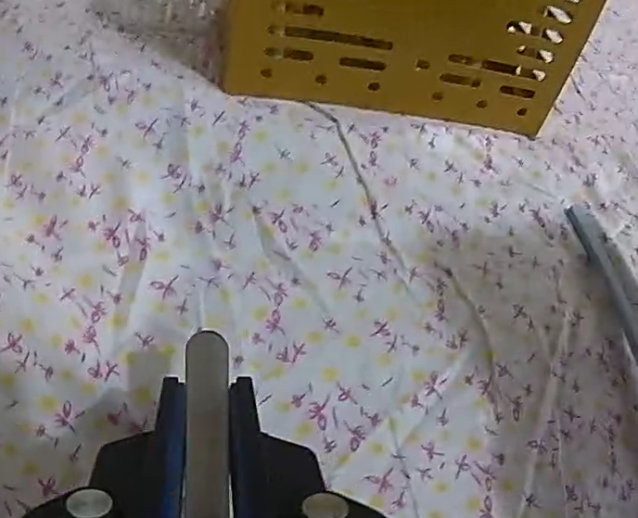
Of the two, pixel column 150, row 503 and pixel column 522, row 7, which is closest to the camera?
Pixel column 150, row 503.
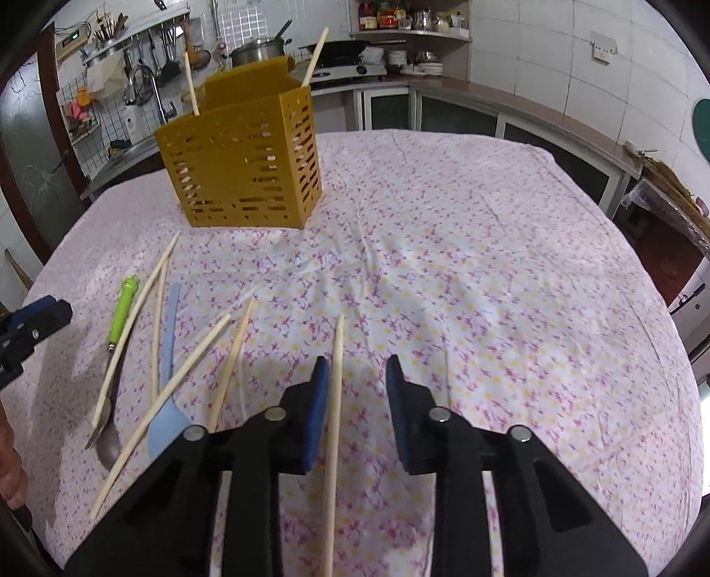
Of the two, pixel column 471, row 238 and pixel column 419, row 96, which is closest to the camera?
Pixel column 471, row 238.
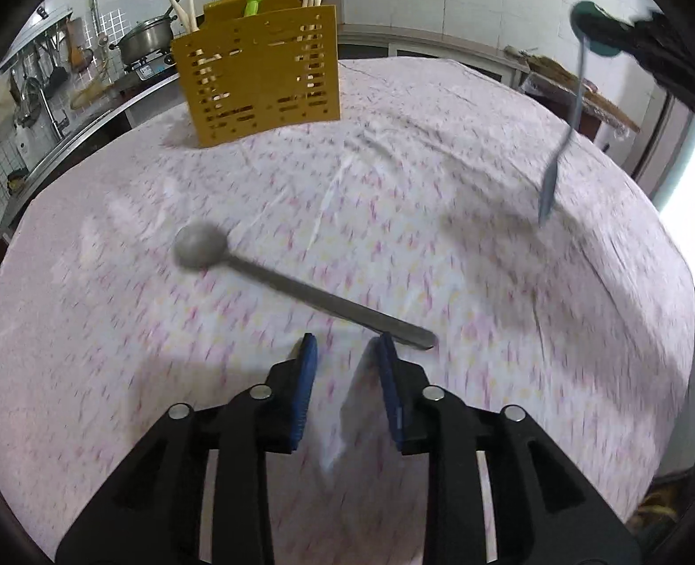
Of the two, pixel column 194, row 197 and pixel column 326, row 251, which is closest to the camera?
Pixel column 326, row 251.
